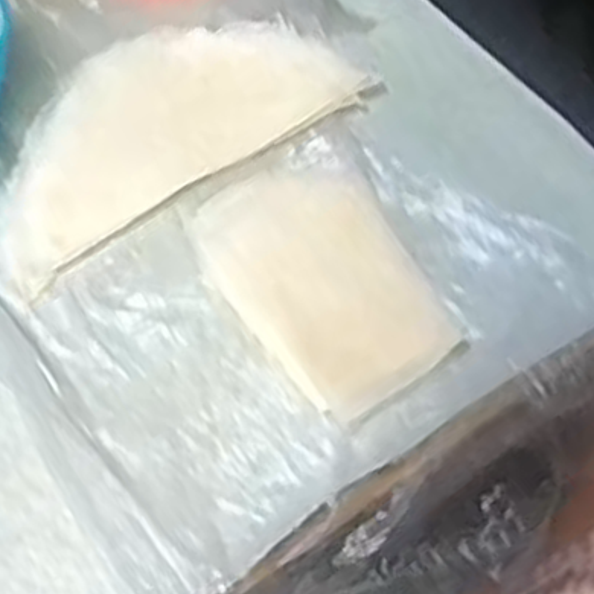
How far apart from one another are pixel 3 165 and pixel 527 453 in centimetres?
27.8

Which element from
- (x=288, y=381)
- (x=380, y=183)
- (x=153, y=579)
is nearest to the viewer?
(x=153, y=579)

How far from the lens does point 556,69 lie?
1.39 metres

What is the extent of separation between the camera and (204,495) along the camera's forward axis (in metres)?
0.45

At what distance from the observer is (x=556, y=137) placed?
54.4cm

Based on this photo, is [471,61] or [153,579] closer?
[153,579]

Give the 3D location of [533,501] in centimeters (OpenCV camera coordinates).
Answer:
(9.9, 8.6, 46.9)

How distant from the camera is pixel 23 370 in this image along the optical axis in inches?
18.23

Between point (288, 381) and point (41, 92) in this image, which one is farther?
point (41, 92)

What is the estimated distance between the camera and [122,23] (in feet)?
1.79

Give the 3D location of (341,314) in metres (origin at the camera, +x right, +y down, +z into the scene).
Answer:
(0.020, 0.008, 0.485)

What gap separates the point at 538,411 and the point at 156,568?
0.17 meters

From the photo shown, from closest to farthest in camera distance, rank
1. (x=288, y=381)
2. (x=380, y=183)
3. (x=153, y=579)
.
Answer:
(x=153, y=579) → (x=288, y=381) → (x=380, y=183)

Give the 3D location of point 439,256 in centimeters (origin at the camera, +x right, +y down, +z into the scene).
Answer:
(6.6, -1.9, 51.4)

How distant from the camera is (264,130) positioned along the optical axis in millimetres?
534

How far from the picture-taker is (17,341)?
1.544 feet

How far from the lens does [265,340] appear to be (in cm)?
47.6

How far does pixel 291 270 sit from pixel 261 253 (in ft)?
0.05

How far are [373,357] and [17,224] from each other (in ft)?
0.58

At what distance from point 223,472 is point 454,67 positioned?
0.25 m

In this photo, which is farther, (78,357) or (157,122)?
(157,122)

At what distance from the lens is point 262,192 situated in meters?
0.52

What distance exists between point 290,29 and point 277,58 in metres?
0.02
